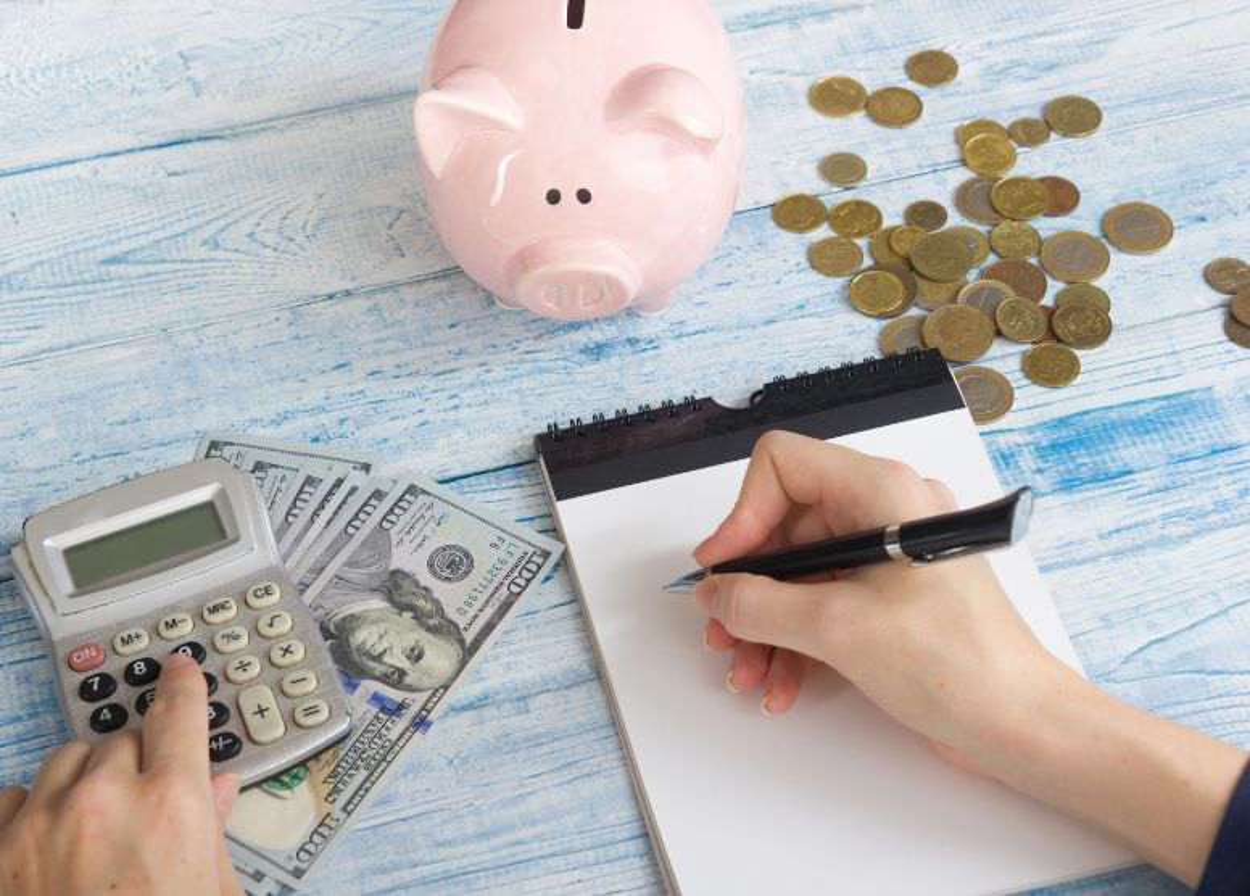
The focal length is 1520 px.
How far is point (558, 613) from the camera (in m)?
0.528
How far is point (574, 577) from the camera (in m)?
0.533
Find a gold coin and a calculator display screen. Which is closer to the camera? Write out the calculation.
Gold coin: at (1075, 257), depth ≈ 59.8 cm
Calculator display screen: at (144, 545), depth ≈ 50.4 cm
Compare the depths: 50.4 < 59.8
Closer: calculator display screen
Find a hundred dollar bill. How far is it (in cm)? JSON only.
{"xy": [390, 656], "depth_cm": 51.4}
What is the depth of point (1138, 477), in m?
0.554
